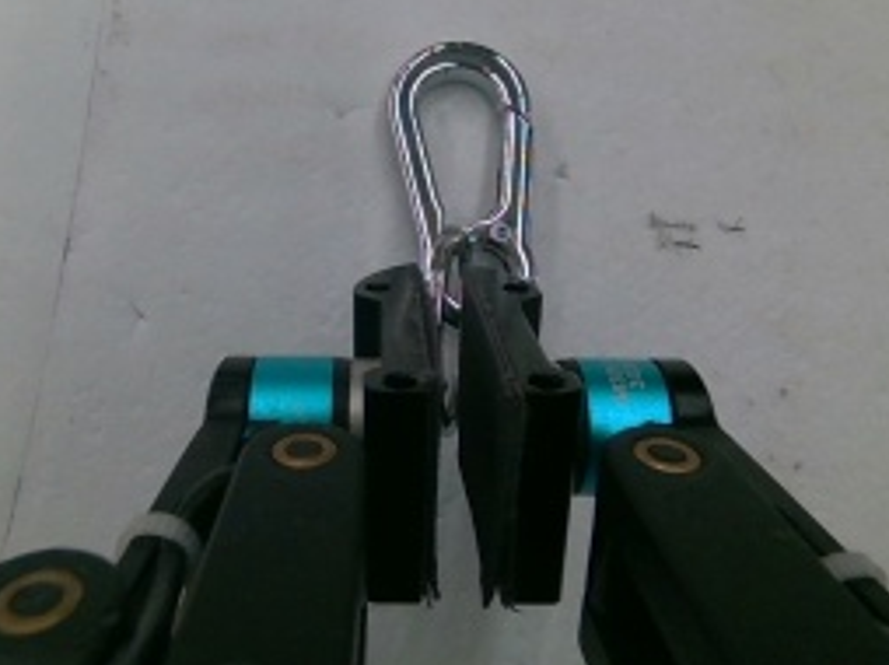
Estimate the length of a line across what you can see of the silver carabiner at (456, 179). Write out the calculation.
Real size ≈ 2.1 cm
Opposite edges: (407, 190), (530, 165)
Size in the image = sqrt((530 - 407)^2 + (190 - 165)^2) = 126 px
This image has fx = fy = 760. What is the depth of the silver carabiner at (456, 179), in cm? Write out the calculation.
Distance = focal length * real size / size in the image = 760 * 2.1 / 126 = 12.7 cm
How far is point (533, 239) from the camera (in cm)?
12.5
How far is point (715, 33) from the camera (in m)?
0.129
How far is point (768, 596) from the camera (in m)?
0.049
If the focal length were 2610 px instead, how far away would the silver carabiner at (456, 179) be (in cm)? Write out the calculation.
Distance = focal length * real size / size in the image = 2610 * 2.1 / 126 = 43.5 cm
